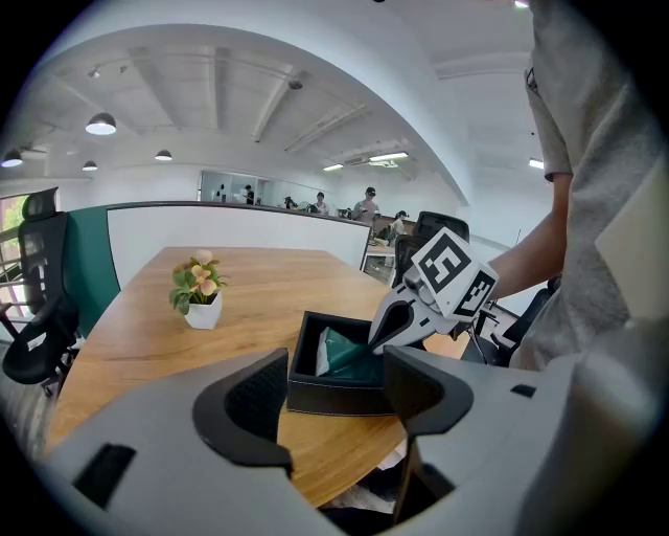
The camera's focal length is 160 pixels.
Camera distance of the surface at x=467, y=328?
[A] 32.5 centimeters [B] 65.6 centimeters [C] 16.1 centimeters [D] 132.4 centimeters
C

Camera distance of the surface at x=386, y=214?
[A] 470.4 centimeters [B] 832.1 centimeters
A

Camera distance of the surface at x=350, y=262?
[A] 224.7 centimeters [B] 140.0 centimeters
B

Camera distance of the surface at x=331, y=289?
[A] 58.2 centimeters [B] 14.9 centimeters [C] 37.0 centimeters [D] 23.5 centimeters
A

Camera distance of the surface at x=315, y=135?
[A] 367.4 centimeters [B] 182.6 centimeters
A

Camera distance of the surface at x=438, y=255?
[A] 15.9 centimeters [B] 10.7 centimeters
A

